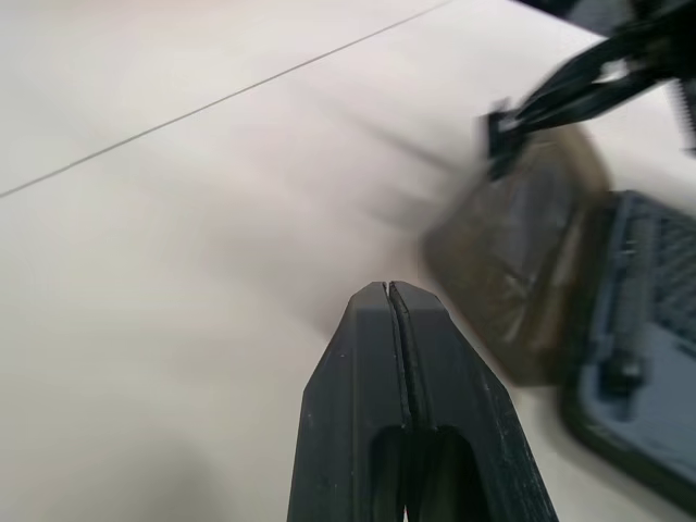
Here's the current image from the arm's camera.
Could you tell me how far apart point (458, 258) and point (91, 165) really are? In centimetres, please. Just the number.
18.6
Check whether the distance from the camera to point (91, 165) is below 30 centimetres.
Yes.
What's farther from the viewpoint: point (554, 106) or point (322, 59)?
point (322, 59)
